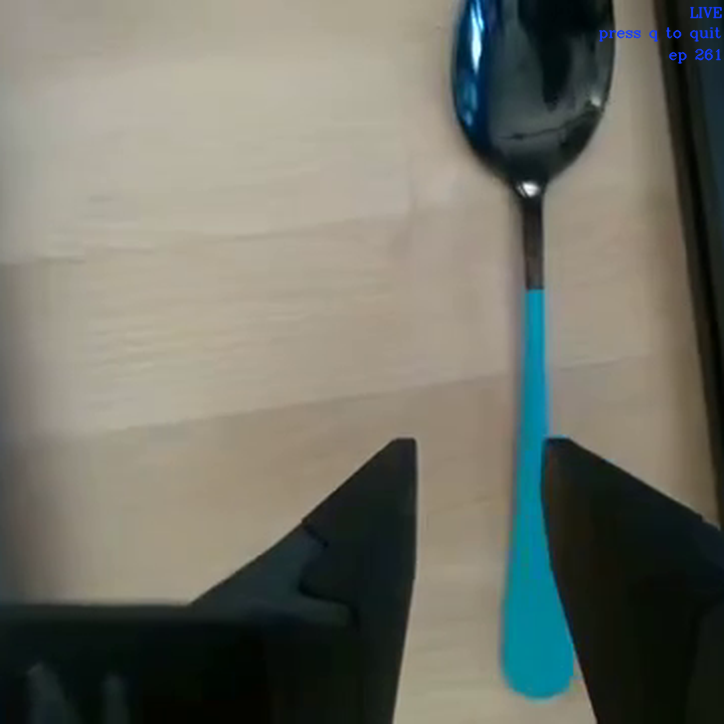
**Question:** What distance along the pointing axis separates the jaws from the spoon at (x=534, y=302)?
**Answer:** Roughly 3.2 in ahead of the tips.

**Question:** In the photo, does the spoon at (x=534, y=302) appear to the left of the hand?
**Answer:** No.

